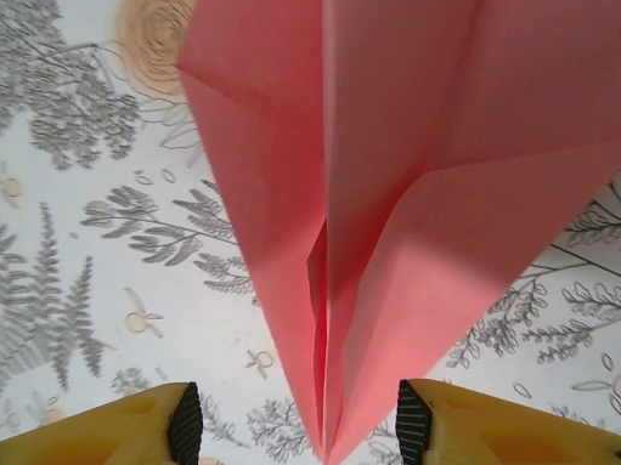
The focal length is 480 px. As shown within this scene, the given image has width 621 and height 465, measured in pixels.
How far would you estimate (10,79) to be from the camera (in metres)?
0.172

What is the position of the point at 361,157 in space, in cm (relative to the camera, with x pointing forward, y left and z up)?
(10.7, -1.1, 1.7)

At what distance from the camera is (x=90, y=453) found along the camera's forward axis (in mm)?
71

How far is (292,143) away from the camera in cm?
11.2

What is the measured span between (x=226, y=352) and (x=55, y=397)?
0.088m

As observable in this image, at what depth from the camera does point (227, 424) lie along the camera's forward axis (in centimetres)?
17.4

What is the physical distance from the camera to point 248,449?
174 mm

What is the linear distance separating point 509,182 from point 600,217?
0.096 ft

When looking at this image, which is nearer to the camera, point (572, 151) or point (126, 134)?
point (572, 151)

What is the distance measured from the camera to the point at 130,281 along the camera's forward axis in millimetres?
174

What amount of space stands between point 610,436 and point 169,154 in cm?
14.0

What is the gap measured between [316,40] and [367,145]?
0.026 meters

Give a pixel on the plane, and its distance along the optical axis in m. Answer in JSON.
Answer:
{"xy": [412, 112], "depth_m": 0.110}

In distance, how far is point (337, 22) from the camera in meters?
0.092

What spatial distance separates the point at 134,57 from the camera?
15.6 centimetres

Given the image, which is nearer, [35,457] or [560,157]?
[35,457]

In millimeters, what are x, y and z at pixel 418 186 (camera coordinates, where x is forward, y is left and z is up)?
(120, -27, 12)

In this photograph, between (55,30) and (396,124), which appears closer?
(396,124)
